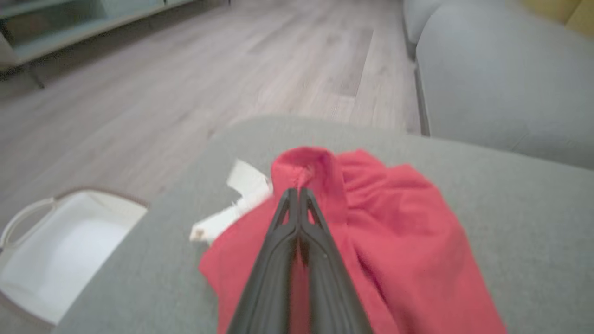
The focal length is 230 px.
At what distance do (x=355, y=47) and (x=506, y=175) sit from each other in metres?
1.542

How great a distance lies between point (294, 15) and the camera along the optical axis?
6.563 ft

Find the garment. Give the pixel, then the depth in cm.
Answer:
(399, 222), 13.9 cm

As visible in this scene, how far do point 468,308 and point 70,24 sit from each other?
1.959 metres

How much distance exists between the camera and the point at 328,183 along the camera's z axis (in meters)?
0.151

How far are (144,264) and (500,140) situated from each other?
581 millimetres

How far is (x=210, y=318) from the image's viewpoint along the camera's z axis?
5.85 inches

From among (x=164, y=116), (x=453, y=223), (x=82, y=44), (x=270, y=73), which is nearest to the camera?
(x=453, y=223)

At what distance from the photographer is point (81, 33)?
1119 mm

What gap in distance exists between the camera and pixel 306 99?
1.039 meters

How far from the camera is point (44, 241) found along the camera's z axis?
44.4 centimetres

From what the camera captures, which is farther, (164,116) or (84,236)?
(164,116)

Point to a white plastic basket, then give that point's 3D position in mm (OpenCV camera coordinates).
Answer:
[55, 250], at (-505, 152, 449)

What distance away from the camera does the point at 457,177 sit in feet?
0.757

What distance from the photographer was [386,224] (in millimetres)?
142

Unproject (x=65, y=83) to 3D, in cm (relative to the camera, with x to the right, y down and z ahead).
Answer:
(-118.6, -48.1, 109.5)

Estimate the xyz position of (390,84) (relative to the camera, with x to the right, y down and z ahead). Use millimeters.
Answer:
(480, -480, 1159)

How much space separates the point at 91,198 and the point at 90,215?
0.043 metres

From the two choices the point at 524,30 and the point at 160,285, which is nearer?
the point at 160,285
